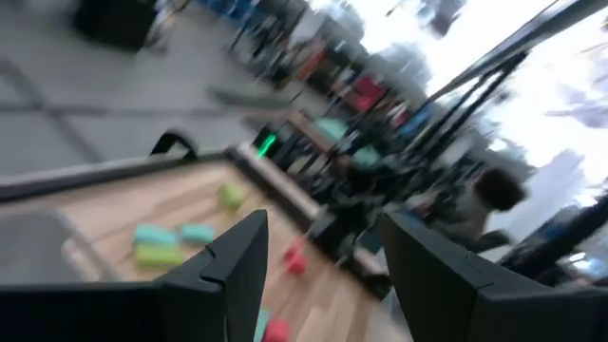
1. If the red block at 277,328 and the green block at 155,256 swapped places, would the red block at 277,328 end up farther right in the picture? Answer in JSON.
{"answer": "no"}
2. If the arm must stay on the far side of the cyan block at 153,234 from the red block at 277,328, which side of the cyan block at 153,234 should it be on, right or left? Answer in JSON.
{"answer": "left"}
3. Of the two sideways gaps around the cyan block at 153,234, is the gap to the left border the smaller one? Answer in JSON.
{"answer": "yes"}
